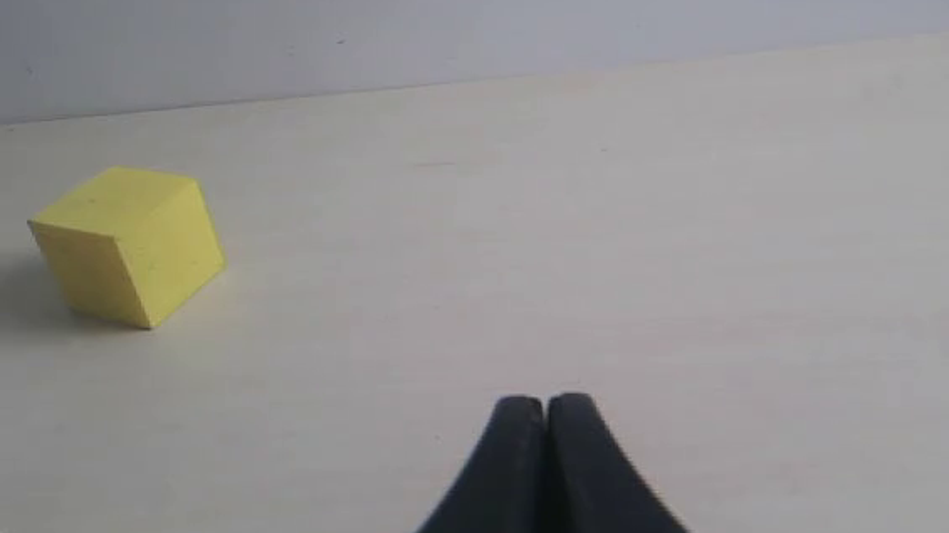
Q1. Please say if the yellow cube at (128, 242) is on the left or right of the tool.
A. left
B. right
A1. A. left

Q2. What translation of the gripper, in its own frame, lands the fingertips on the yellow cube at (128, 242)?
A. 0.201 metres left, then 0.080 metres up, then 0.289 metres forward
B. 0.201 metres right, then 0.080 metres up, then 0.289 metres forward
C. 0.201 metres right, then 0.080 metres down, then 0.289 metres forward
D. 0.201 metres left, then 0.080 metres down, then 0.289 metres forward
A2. D. 0.201 metres left, then 0.080 metres down, then 0.289 metres forward

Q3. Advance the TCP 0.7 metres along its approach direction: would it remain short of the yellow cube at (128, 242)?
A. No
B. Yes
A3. A. No

